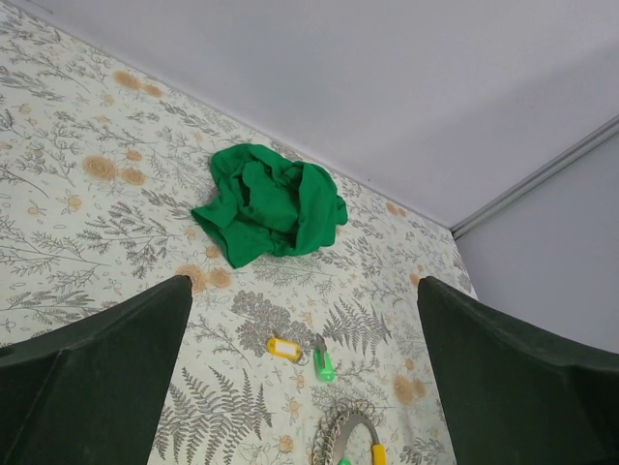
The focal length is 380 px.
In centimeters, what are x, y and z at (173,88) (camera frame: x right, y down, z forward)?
(-23.9, -25.7, 64.6)

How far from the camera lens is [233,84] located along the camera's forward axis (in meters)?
0.674

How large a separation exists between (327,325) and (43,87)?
496 mm

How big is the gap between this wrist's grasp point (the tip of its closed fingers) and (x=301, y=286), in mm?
422

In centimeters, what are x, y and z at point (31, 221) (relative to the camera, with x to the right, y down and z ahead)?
(-28.6, -1.6, 37.9)

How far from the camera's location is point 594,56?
2.310 feet

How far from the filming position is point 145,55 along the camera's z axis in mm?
617

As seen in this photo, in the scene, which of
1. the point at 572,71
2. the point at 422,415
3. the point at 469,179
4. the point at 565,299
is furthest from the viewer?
the point at 469,179

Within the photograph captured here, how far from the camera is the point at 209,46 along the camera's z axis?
0.617 meters

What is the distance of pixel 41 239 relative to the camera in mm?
375

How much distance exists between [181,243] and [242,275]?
9.0 centimetres

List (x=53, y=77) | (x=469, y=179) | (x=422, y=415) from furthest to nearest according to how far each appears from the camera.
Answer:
(x=469, y=179) → (x=422, y=415) → (x=53, y=77)

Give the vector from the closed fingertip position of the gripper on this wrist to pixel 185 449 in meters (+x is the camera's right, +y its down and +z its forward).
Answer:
(-0.115, 0.181, 0.201)

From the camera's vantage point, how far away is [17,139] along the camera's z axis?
1.376 feet

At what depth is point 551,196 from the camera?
909 millimetres

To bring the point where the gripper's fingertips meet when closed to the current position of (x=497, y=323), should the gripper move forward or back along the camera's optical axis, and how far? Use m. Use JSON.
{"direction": "back", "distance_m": 0.052}

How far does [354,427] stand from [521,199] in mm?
774

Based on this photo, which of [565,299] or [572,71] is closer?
[572,71]

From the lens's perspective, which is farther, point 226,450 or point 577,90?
point 577,90

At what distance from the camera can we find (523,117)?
803mm

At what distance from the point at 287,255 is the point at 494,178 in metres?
0.668

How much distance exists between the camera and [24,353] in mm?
75

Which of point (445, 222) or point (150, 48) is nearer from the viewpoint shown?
point (150, 48)

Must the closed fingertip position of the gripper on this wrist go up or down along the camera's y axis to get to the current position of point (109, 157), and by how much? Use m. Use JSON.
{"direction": "up", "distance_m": 0.122}

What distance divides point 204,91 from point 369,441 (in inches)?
24.48

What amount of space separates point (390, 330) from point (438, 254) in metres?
0.357

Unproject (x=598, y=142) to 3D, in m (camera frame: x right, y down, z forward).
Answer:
(0.657, -0.217, 0.852)
